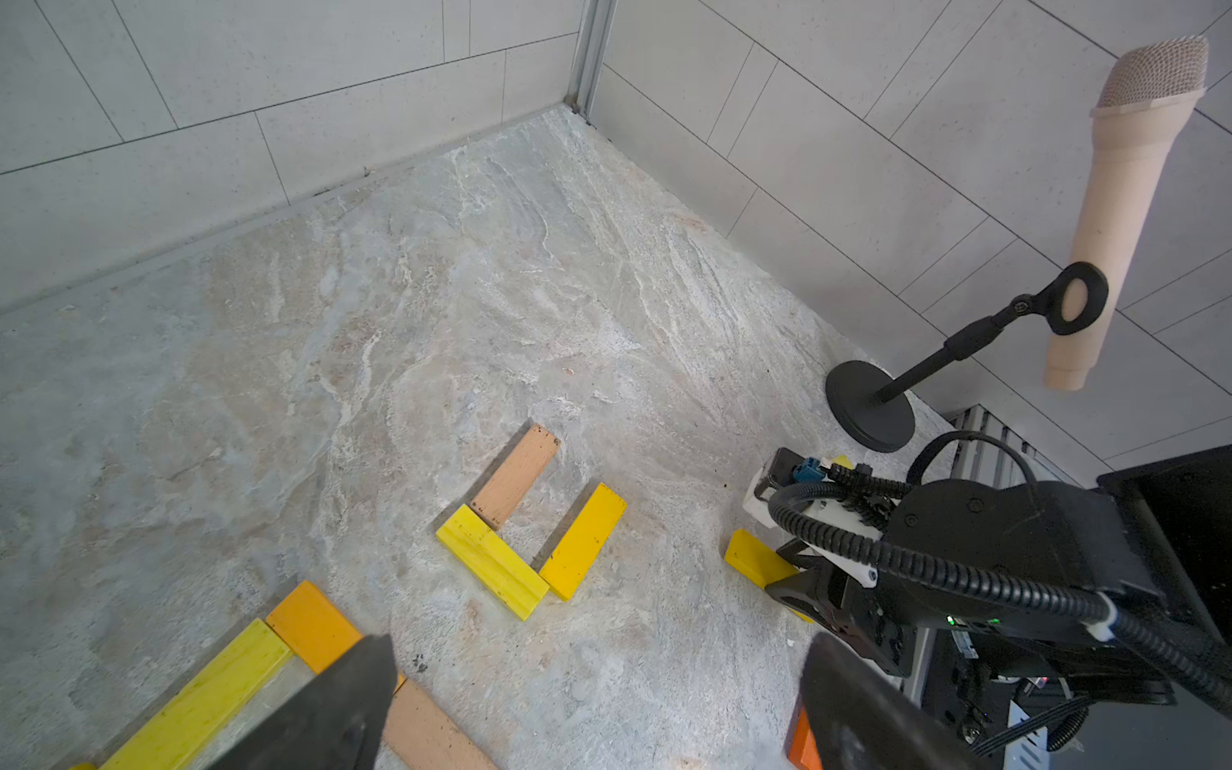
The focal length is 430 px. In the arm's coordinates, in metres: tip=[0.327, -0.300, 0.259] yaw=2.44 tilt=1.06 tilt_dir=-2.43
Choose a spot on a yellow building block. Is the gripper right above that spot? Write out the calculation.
Yellow building block: at (203, 707)
Spot straight below the gripper: (501, 682)
Offset right in the picture ≈ -0.165 m
Offset up in the picture ≈ -0.012 m
Picture right, in the arm's axes = (cos(yaw), sin(yaw)) = (cos(2.44), sin(2.44)) = (-0.764, 0.645)
Picture up, in the arm's axes = (-sin(yaw), cos(yaw)) = (-0.645, -0.764)
Move = offset right × picture right + offset up × picture up = -0.165 × (-0.764, 0.645) + (-0.012) × (-0.645, -0.764) = (0.134, -0.097) m
New position = tip + move = (0.327, -0.300) + (0.134, -0.097) = (0.461, -0.397) m
Distance to move = √(0.134² + (-0.097)²) = 0.165 m
Lined up (within 0.02 m)? 0.165 ≥ 0.02, so no
